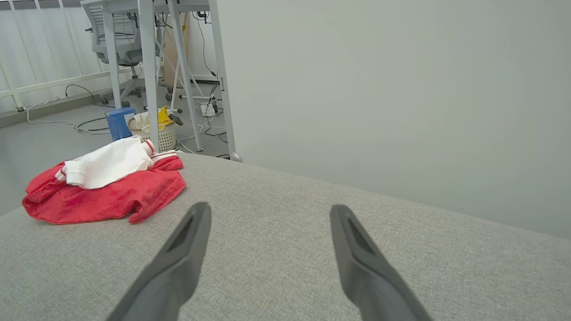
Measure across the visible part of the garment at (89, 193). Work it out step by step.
Physical span ≈ 20.9 cm
Opposite edges: (23, 200), (185, 184)
Span in pixels = √((185 − 23)² + (200 − 184)²) = 163 px
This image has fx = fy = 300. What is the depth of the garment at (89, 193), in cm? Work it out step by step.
Distance = focal length × physical span / span in pixels = 300 × 20.9 / 163 = 38.5 cm
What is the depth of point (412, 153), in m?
0.57
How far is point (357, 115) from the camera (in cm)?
60.3
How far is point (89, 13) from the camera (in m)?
2.35
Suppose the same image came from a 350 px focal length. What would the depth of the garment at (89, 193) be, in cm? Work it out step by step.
Distance = focal length × physical span / span in pixels = 350 × 20.9 / 163 = 44.9 cm
